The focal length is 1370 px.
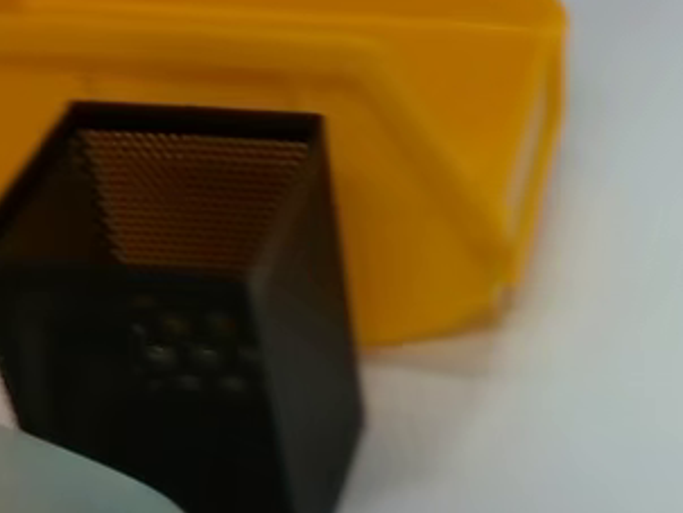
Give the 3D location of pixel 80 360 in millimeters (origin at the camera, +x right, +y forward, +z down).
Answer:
(-62, 334, 25)

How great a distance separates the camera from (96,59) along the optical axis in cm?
39.5

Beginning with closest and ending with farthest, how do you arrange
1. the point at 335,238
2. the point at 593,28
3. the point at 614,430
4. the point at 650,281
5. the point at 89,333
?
1. the point at 89,333
2. the point at 335,238
3. the point at 614,430
4. the point at 650,281
5. the point at 593,28

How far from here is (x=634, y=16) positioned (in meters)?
0.624

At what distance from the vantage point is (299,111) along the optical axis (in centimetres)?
36.1

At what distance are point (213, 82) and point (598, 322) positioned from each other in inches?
5.97

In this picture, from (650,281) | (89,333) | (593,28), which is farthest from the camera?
(593,28)

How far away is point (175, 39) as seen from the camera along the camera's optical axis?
38.1 cm

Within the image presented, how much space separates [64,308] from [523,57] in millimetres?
228

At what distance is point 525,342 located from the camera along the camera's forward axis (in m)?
0.446

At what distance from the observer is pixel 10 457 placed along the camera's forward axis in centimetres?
34.9

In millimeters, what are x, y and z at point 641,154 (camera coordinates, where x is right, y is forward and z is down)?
(117, 532, -40)

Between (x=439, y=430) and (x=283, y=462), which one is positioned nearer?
(x=283, y=462)

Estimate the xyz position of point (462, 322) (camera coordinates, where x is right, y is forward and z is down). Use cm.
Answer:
(4.0, 45.8, 2.2)

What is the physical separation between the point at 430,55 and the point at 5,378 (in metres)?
0.224

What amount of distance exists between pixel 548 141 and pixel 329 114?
0.385 ft

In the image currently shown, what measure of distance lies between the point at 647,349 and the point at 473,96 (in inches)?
4.91

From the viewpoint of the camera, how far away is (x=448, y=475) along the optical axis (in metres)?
0.401

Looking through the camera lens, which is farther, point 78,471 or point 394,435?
point 394,435

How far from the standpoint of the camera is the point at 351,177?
1.314 feet

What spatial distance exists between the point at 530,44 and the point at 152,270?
224 millimetres

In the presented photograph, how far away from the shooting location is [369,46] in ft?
1.207

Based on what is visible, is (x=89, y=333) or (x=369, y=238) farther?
(x=369, y=238)
